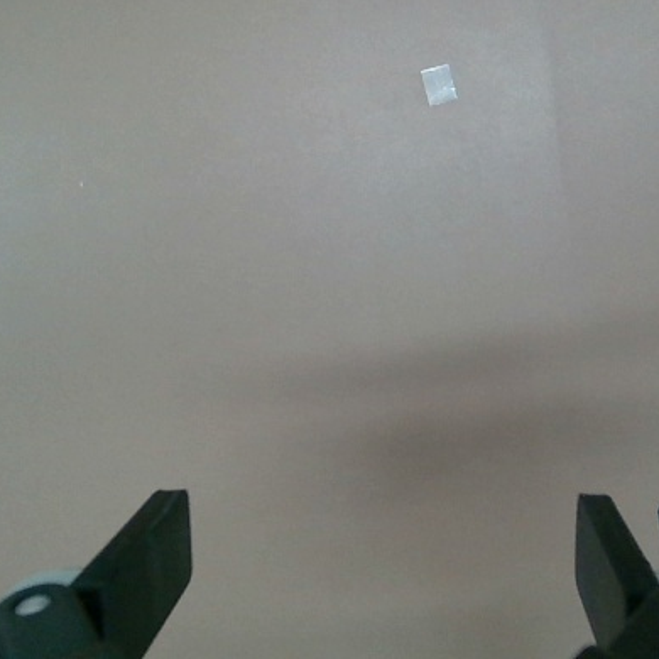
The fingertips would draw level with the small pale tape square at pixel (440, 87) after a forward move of 39.4 cm.
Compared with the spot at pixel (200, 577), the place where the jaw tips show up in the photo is higher.
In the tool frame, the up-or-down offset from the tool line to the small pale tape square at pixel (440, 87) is 17.2 cm up.
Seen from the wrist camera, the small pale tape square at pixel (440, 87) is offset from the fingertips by 2.1 cm to the right.
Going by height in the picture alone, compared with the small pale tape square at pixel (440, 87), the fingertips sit lower.
